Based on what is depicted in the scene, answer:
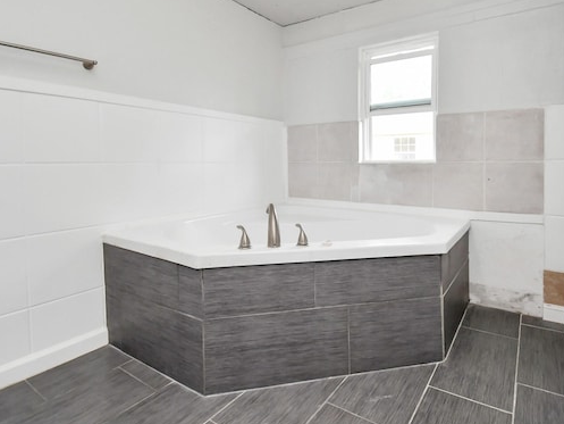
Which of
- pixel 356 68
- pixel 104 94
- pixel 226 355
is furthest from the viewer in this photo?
pixel 356 68

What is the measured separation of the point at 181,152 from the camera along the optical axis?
2410 mm

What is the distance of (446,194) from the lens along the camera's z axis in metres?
2.43

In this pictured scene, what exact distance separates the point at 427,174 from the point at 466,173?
267mm

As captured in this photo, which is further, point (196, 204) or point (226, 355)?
point (196, 204)

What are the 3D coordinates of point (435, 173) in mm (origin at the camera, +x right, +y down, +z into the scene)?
(1093, -276, 2467)

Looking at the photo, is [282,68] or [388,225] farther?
[282,68]

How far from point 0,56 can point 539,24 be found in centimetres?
285

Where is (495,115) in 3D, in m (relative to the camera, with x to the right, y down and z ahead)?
(1.38, -0.63, 2.20)

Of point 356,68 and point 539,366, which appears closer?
point 539,366

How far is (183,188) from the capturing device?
2.45 metres

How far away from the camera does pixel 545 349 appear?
1767 millimetres

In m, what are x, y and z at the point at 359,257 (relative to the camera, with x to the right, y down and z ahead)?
(0.35, 0.20, 1.58)

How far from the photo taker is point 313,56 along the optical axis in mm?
3039

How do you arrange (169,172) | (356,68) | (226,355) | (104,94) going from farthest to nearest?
(356,68) > (169,172) > (104,94) > (226,355)

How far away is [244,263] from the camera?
1.51 m

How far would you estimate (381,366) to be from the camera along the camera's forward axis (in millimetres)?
1636

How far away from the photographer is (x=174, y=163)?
7.80ft

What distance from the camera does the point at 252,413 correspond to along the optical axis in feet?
4.66

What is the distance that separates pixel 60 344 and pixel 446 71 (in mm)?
2820

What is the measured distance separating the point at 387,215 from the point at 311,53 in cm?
156

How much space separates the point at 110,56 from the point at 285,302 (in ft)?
5.42

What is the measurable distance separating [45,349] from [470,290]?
249cm
